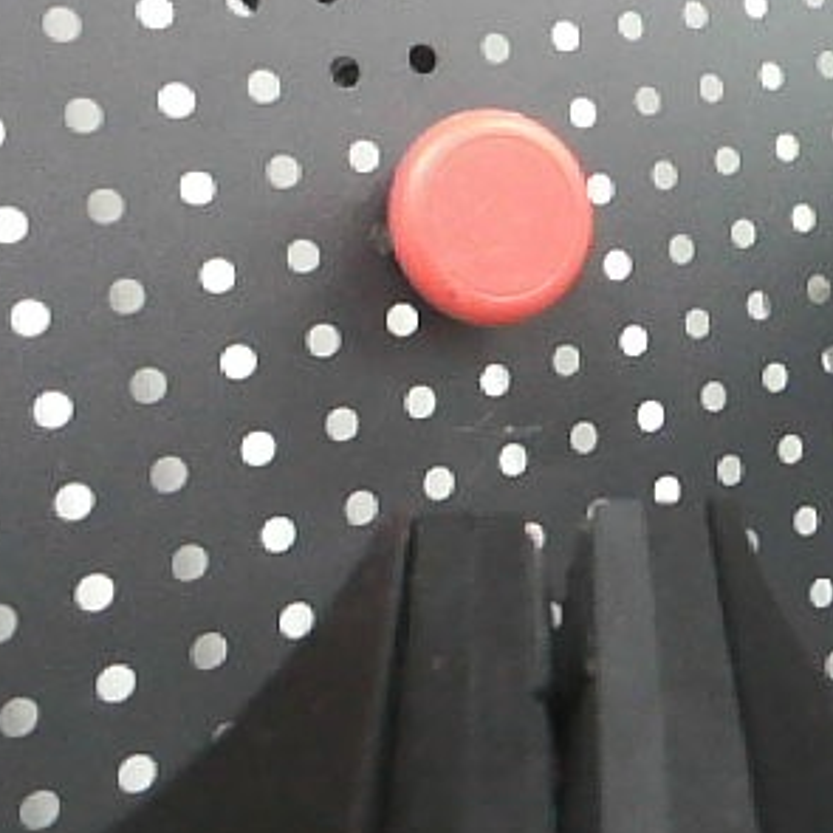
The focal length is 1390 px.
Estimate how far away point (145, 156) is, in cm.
24.2
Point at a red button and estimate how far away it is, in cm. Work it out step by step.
Position in the image: (489, 216)
Opposite edges: (491, 111), (491, 323)
Span in pixels = 323 - 111 = 212 px
Physical span ≈ 3.8 cm
Depth = focal length × physical span / span in pixels = 1390 × 3.8 / 212 = 24.9 cm
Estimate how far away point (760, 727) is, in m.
0.085
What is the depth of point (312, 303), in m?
0.255
